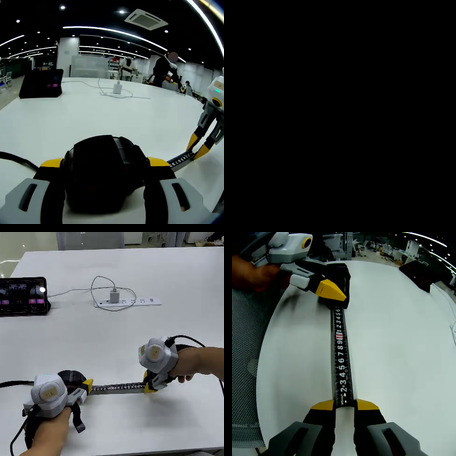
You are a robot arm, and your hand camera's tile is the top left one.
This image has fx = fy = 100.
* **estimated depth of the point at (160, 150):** 8 inches
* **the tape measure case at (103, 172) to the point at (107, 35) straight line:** 195 inches
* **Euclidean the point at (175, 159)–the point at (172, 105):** 20 inches
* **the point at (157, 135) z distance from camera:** 10 inches
